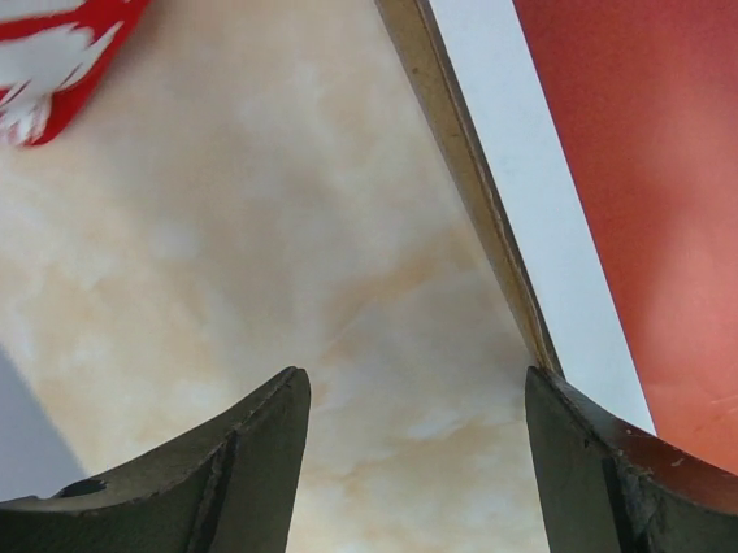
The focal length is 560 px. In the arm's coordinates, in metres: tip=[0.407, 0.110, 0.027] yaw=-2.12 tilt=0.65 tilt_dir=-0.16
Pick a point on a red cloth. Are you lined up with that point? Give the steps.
Red cloth: at (20, 57)
Spot straight below the gripper: (427, 370)
Gap right in the image ≈ -0.080 m
Gap up in the image ≈ 0.079 m
Image right, in the arm's axes = (cos(yaw), sin(yaw)) = (cos(-2.12), sin(-2.12)) = (-0.522, -0.853)
Image up, in the arm's axes = (-sin(yaw), cos(yaw)) = (0.853, -0.522)
Move = gap right × image right + gap up × image up = -0.080 × (-0.522, -0.853) + 0.079 × (0.853, -0.522) = (0.109, 0.027) m
Goal = tip + move = (0.407, 0.110) + (0.109, 0.027) = (0.516, 0.137) m
Distance to move = √(0.109² + 0.027²) = 0.112 m
Lined up (within 0.02 m)? 0.112 ≥ 0.02, so no
